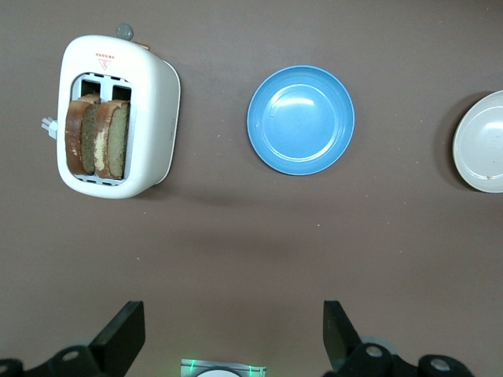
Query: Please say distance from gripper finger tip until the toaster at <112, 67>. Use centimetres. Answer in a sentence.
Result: The distance from the fingertips to the toaster at <112, 67> is 37.1 centimetres.
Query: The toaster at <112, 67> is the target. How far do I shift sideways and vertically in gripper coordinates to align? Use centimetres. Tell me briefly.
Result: Go 17.7 centimetres to the left and 20.6 centimetres up.
